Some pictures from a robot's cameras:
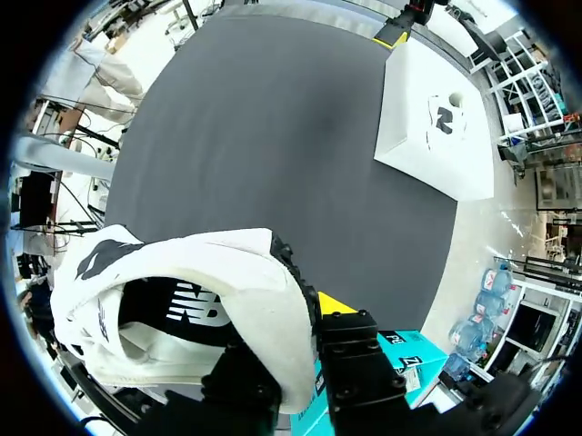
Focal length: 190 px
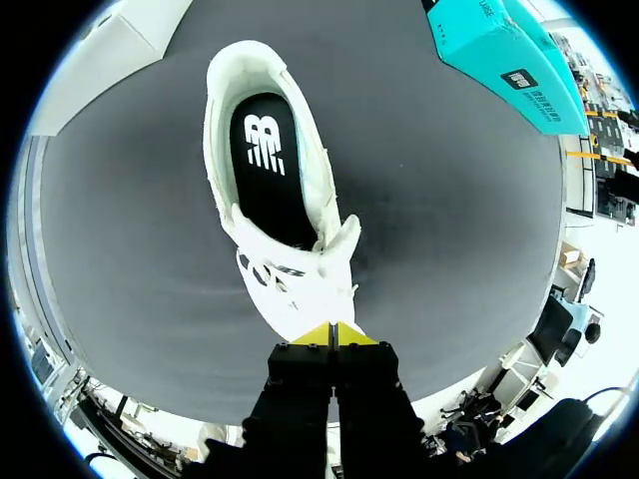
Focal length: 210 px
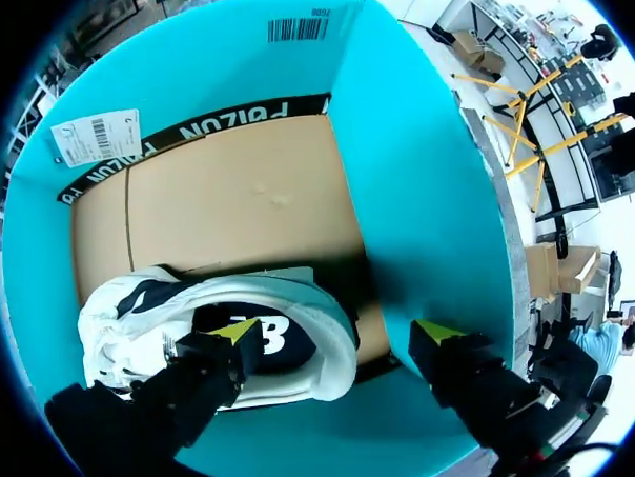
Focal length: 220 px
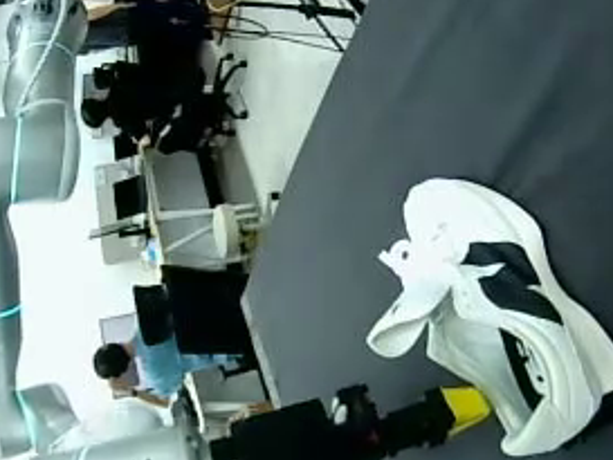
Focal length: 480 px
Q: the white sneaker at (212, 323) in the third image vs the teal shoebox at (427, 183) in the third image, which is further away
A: white sneaker
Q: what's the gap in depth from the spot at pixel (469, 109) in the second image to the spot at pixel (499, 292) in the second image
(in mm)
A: 116
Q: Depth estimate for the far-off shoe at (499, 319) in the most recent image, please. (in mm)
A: 332
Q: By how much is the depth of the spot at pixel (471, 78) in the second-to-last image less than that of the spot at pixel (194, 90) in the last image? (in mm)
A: 2256
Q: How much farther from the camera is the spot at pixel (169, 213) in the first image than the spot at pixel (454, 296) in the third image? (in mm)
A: 249
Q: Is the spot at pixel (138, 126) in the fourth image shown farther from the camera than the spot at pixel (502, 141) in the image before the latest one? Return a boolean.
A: true
